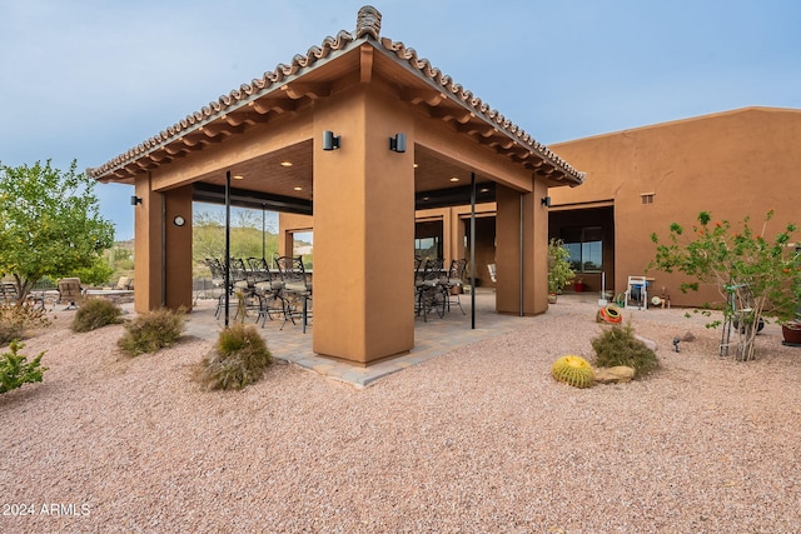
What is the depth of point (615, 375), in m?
3.437
